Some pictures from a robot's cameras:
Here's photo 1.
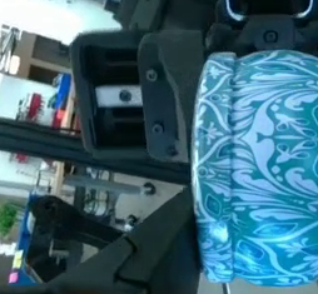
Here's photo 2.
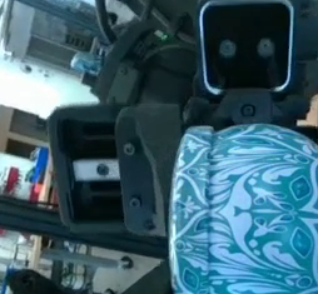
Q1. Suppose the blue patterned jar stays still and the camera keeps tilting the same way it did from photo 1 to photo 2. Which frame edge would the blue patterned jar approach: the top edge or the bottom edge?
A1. the bottom edge

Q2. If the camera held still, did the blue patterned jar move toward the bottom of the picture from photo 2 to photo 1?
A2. no

